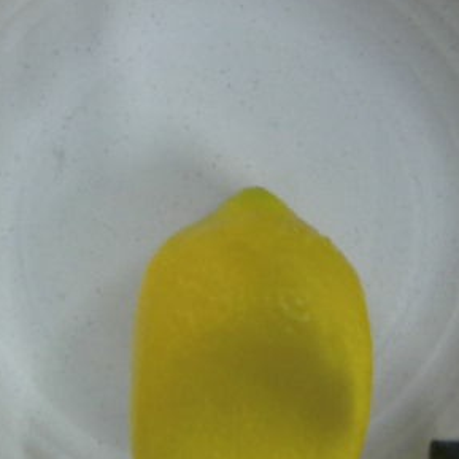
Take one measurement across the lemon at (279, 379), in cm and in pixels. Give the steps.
Physical span ≈ 5.6 cm
Endpoints: (132, 375), (371, 382)
Span in pixels = √((371 − 132)² + (382 − 375)²) = 239 px
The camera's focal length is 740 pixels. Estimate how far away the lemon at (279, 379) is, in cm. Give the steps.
Depth = focal length × physical span ÷ span in pixels = 740 × 5.6 ÷ 239 = 17.3 cm
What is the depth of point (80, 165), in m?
0.21
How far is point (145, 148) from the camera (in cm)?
20.8
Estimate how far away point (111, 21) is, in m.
0.20
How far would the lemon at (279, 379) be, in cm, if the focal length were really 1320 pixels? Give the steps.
Depth = focal length × physical span ÷ span in pixels = 1320 × 5.6 ÷ 239 = 30.9 cm
